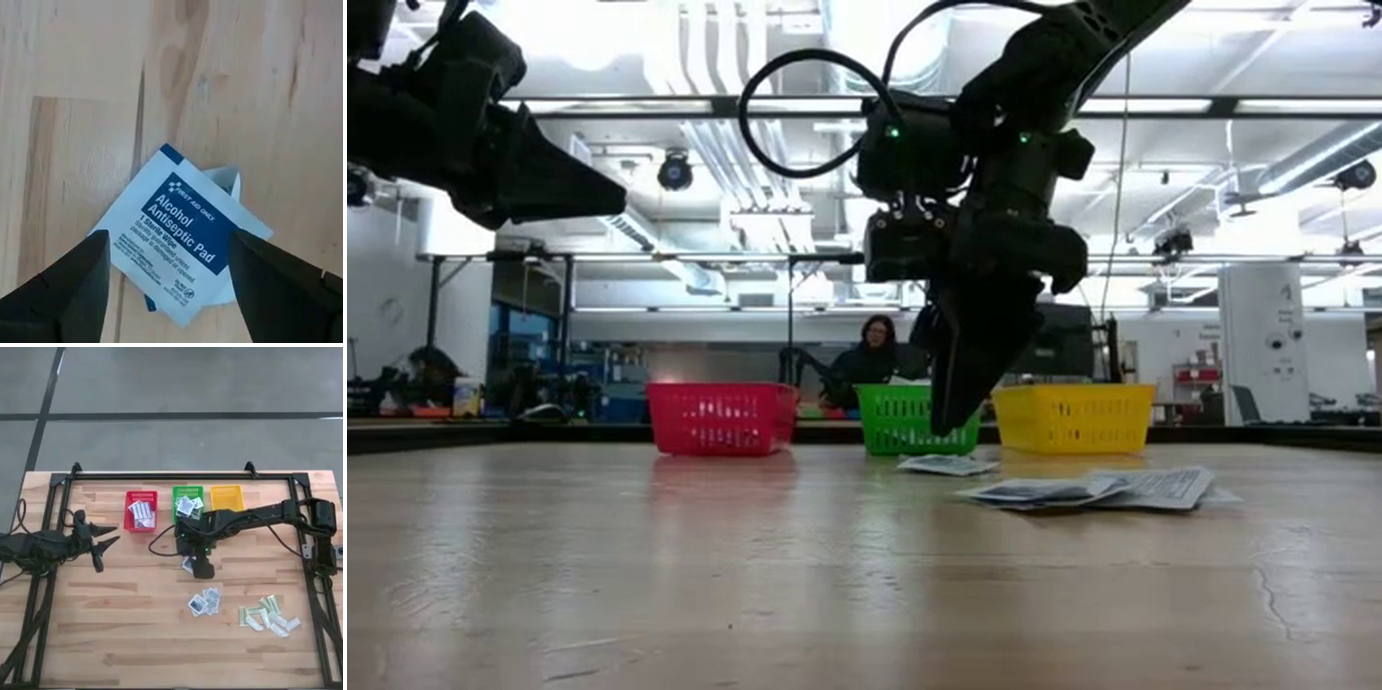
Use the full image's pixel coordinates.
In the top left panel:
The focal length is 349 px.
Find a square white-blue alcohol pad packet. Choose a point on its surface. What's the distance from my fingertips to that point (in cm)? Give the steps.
Where the fingertips would meet: pixel (176, 249), depth ≈ 10.9 cm
Square white-blue alcohol pad packet: pixel (179, 237), depth ≈ 12.9 cm
Forward = object depth − fingertip depth = 12.9 − 10.9 = 2.0 cm
Right of the fingertips ≈ 0.3 cm
Down from the fingertips ≈ -0.1 cm
Total distance = √(forward² + right² + down²) = √(2.0² + 0.3² + (-0.1)²) = 2.0 cm
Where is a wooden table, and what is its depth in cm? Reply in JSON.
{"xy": [284, 96], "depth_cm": 12.6}
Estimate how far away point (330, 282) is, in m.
0.070
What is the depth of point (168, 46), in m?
0.131
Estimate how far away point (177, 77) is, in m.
0.131
